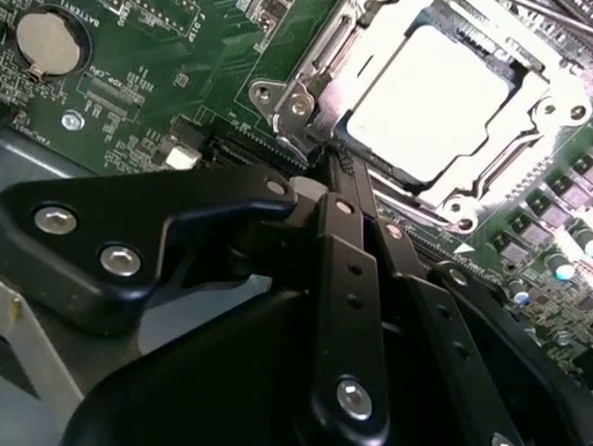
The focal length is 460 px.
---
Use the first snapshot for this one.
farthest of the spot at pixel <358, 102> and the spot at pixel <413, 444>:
spot at pixel <358, 102>
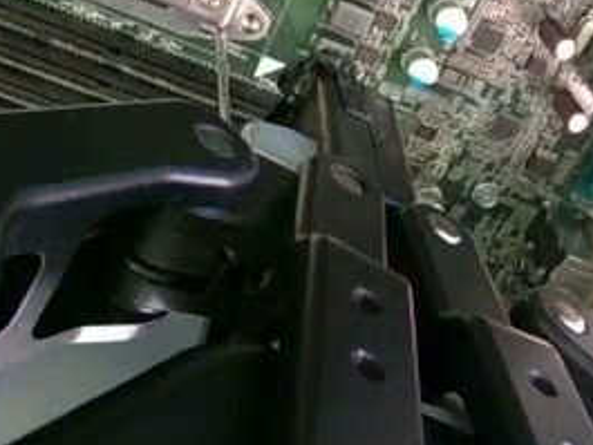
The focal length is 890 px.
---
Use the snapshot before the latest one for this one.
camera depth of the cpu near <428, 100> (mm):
148
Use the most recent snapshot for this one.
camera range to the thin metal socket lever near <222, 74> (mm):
234
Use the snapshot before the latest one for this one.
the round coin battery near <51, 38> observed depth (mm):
145
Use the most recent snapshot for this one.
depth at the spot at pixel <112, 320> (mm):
112
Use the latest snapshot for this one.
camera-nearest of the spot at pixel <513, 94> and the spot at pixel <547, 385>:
spot at pixel <547, 385>
